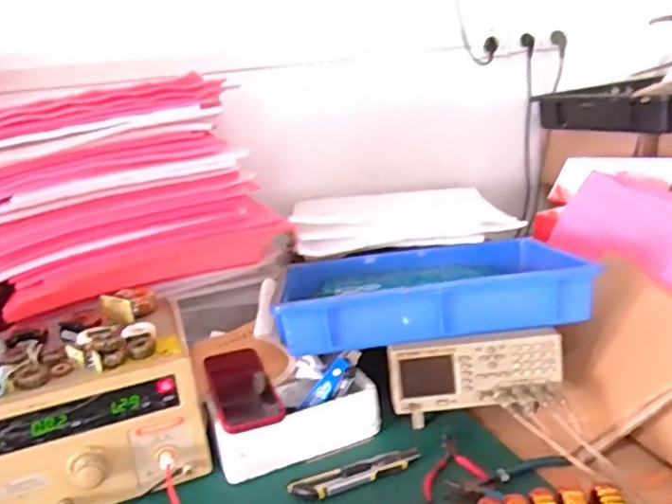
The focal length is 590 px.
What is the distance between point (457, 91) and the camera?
1348 mm

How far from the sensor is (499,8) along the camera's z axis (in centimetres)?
132.1

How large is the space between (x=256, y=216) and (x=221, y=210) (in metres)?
0.061

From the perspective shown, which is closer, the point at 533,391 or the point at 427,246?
the point at 533,391

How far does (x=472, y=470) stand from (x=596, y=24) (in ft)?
3.721

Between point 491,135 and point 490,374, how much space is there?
807 millimetres

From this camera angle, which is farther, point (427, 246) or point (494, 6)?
point (494, 6)

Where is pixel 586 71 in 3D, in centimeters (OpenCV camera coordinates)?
(59.6, -43.0, 141.6)

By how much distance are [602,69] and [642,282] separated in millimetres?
789

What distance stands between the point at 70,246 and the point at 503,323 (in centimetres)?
63.1

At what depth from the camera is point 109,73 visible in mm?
1234

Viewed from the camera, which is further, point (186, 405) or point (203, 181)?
point (203, 181)

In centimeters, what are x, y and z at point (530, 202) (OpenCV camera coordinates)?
(48.8, -12.5, 149.2)

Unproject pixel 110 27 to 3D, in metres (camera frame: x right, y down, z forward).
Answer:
(-0.489, -0.486, 1.288)

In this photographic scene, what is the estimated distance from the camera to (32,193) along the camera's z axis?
0.805m

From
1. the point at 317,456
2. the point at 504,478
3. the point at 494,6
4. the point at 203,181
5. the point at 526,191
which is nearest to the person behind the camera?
the point at 504,478

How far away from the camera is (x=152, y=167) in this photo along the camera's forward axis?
854 millimetres

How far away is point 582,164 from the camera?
1.186 meters

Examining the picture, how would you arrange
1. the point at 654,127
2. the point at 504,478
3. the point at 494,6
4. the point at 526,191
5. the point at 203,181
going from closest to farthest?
the point at 504,478 → the point at 203,181 → the point at 654,127 → the point at 494,6 → the point at 526,191

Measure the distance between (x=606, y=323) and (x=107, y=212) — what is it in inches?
28.67

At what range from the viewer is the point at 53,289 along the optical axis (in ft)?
2.839

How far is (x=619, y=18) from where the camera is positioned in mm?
1392

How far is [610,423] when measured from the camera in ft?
2.249
